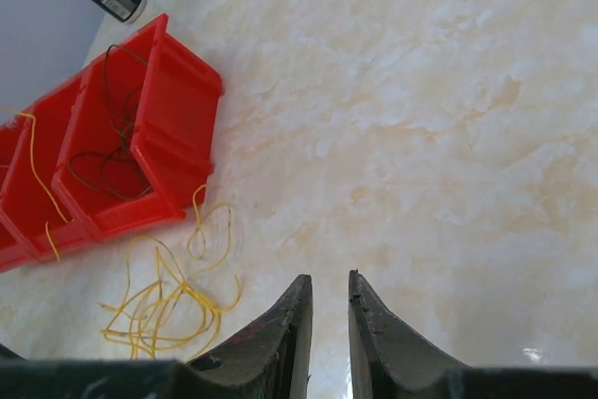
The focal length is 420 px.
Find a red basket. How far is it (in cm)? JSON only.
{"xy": [178, 89], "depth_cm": 36.8}
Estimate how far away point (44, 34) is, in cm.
66.9
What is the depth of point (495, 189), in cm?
23.5
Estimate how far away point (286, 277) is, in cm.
29.7
